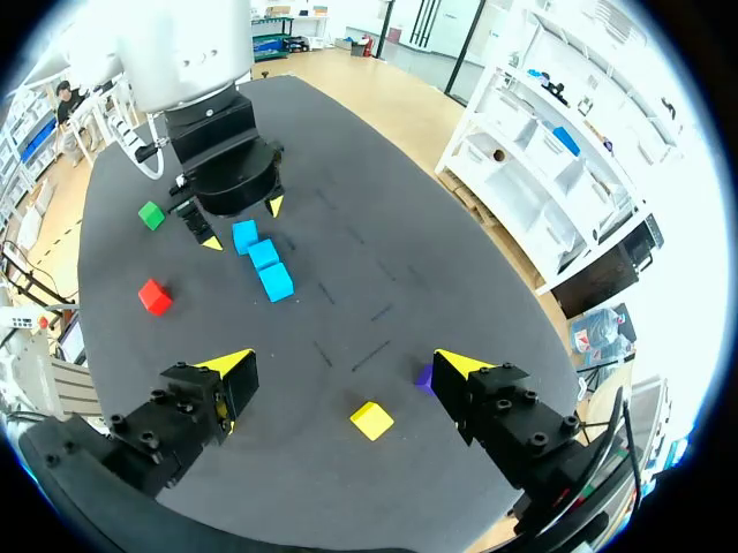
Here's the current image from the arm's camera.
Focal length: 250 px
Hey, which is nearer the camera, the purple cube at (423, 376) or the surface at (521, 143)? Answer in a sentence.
Of the purple cube at (423, 376) and the surface at (521, 143), nearest the camera position is the purple cube at (423, 376).

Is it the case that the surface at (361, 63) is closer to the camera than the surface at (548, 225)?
nope

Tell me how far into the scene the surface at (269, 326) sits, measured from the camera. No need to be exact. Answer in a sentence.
From the viewpoint of this photo, the surface at (269, 326) is 10 inches away.

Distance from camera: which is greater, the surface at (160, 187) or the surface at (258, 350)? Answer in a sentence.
Looking at the surface at (160, 187) and the surface at (258, 350), the one further back is the surface at (160, 187).

